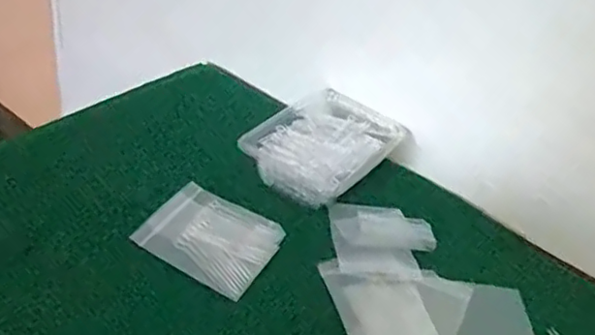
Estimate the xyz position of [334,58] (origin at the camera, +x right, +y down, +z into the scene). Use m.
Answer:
(0.081, -0.235, 1.320)

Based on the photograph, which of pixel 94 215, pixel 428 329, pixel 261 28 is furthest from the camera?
pixel 261 28

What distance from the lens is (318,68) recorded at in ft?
4.473

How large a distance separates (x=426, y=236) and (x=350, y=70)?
746 mm

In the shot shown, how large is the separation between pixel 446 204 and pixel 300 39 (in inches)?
27.95

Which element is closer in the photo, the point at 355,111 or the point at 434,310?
the point at 434,310

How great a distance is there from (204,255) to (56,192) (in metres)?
0.216

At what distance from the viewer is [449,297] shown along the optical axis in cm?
57.0

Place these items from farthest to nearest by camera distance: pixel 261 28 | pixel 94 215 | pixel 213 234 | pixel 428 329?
pixel 261 28
pixel 94 215
pixel 213 234
pixel 428 329

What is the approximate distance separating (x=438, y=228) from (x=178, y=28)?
70.0 centimetres

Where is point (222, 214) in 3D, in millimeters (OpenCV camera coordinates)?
(-76, 48, 622)

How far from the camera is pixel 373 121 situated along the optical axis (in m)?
0.729

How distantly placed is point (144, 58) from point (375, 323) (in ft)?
2.705

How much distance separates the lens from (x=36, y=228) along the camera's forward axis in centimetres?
65.1

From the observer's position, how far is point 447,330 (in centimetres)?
54.3

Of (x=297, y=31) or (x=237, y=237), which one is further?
(x=297, y=31)

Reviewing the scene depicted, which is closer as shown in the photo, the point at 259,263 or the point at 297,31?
the point at 259,263

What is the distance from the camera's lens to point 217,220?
612 mm

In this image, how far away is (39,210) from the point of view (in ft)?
2.162

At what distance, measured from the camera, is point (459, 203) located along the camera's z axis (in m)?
0.699

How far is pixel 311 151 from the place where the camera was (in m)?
0.671

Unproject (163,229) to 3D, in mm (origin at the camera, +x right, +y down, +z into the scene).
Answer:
(-129, 60, 587)

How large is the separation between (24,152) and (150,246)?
0.207 m
